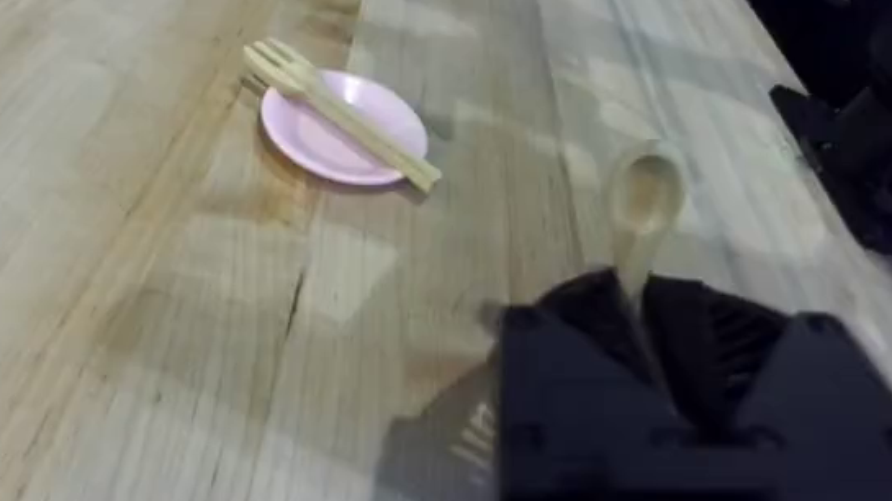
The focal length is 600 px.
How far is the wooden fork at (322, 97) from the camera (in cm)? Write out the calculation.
Real size ≈ 11.0 cm
Opposite edges: (251, 44), (435, 181)
Size in the image = sqrt((435 - 251)^2 + (181 - 44)^2) = 229 px
Depth = focal length * real size / size in the image = 600 * 11.0 / 229 = 28.8 cm
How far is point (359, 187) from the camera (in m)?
0.279
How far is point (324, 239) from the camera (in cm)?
25.2
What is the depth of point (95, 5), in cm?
28.9
